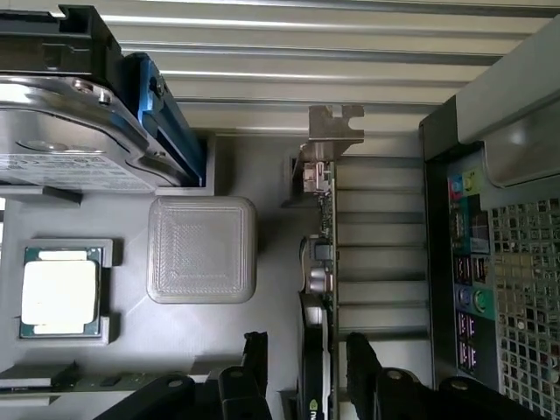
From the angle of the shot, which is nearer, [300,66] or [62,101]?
[62,101]

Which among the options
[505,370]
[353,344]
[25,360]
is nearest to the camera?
[353,344]

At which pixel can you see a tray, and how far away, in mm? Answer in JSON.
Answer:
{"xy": [130, 351], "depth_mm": 217}

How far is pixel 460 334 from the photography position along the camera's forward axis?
0.707ft

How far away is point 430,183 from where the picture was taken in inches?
9.09

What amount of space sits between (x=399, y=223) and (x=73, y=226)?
219 mm

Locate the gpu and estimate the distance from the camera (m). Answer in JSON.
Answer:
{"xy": [326, 262], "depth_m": 0.157}

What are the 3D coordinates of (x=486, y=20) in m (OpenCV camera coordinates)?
(0.161, -0.150, 0.264)

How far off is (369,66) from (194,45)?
12.9cm

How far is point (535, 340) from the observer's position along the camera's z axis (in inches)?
6.21

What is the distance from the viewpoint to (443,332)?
0.221 m

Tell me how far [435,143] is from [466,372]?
14.4cm

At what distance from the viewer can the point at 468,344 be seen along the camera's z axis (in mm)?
208

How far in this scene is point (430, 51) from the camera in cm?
25.8

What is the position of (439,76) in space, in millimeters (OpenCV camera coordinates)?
(120, -103, 256)

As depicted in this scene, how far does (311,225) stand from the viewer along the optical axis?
235 millimetres

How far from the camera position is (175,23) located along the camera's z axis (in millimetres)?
249

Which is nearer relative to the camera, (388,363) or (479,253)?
(479,253)

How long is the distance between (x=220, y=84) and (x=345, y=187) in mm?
116
